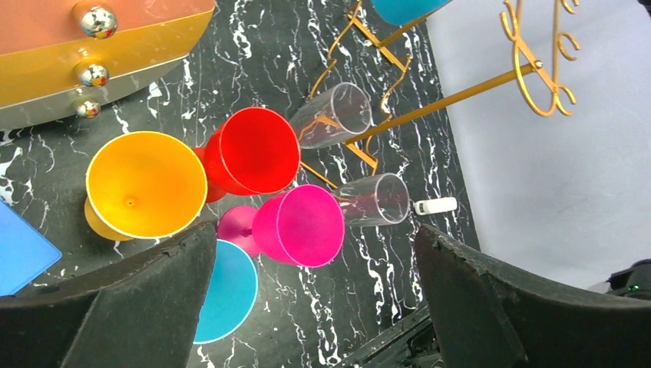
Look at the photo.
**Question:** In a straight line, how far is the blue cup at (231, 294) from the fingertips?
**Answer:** About 19.1 cm.

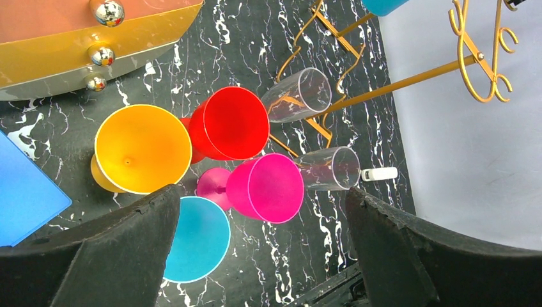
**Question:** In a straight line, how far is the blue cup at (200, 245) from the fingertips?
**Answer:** About 19.3 cm.

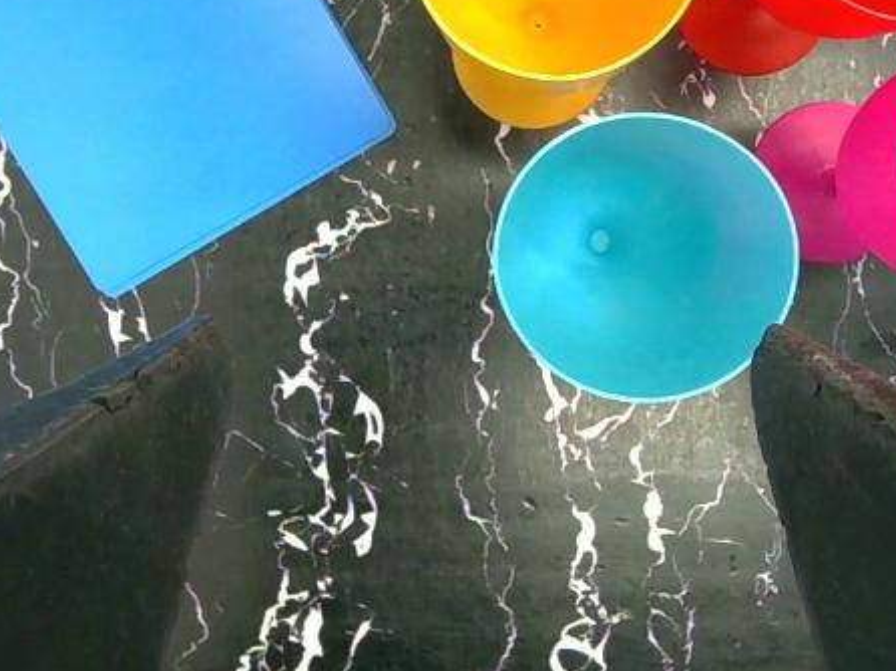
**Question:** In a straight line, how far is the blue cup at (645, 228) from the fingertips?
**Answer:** About 19.1 cm.

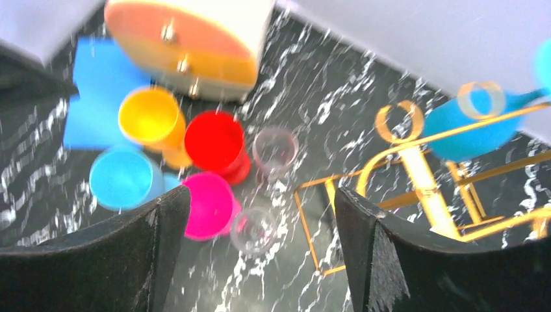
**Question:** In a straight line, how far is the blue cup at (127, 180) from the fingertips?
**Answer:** About 35.2 cm.

